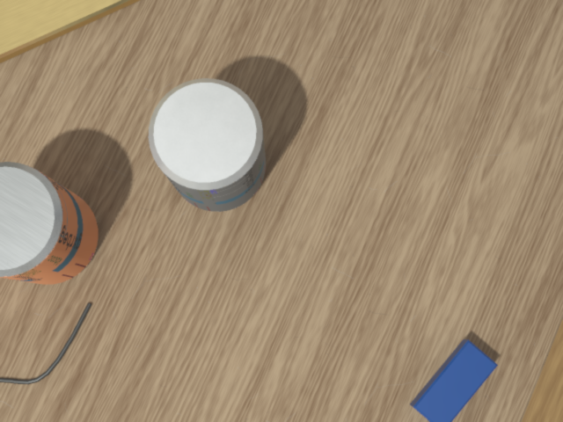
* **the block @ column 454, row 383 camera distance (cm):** 58.5
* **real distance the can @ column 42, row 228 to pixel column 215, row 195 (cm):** 11.4
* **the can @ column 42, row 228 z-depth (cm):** 51.0
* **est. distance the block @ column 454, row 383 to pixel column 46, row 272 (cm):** 29.9
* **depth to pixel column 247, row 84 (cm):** 63.6
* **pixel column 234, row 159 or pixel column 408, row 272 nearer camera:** pixel column 234, row 159
